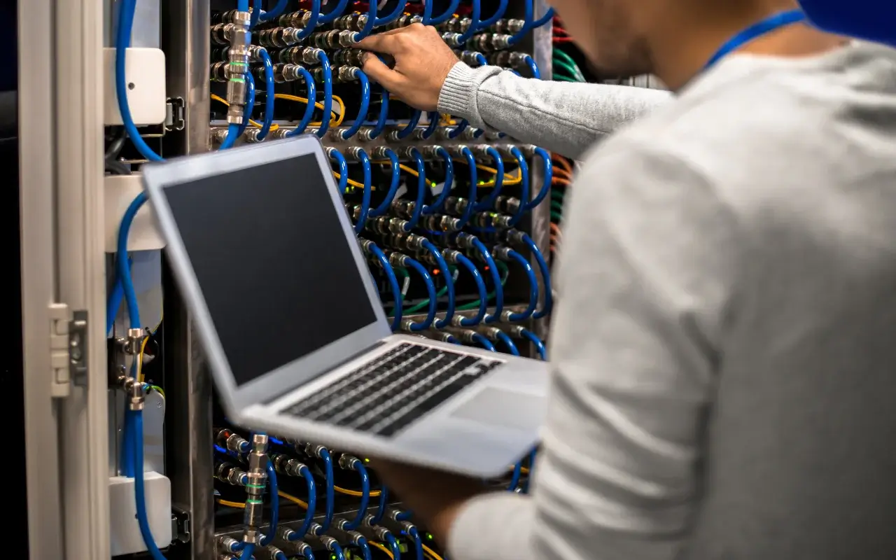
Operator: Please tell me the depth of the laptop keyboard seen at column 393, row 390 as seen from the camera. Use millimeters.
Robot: I'd estimate 1246 mm.
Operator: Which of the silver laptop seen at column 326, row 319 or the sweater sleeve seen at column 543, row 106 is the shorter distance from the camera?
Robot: The silver laptop, by the look of it.
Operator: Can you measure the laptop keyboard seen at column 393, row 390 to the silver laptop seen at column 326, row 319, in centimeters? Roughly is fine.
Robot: That's roughly 14 cm.
